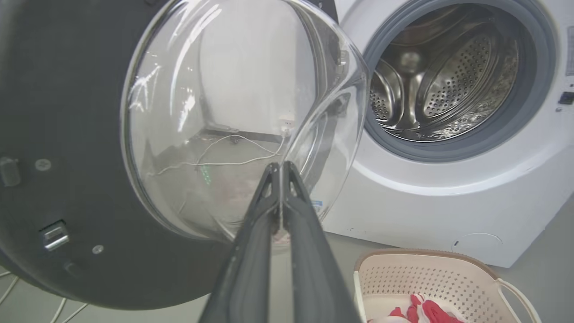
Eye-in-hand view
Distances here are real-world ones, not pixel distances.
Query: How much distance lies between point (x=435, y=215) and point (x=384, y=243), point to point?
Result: 0.170m
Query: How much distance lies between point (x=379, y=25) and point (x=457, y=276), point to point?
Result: 0.566m
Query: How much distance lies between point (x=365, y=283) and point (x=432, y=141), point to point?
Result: 0.367m
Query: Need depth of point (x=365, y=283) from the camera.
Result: 0.512m
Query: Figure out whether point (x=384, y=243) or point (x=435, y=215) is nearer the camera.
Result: Point (x=435, y=215)
